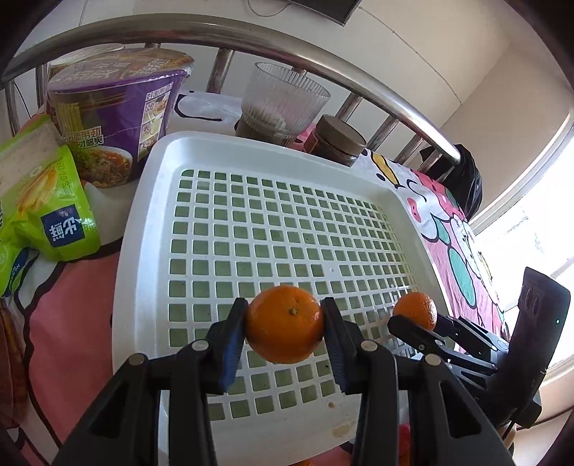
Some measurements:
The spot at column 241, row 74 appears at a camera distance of 1021 millimetres.
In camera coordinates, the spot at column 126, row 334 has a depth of 81 millimetres.
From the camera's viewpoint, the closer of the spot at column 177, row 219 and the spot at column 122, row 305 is the spot at column 122, row 305.
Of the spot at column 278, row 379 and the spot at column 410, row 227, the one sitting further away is the spot at column 410, row 227.
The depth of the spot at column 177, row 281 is 130 millimetres.
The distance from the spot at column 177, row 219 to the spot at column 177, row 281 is 50 millimetres.
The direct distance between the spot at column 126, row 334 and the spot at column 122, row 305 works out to 15 millimetres.
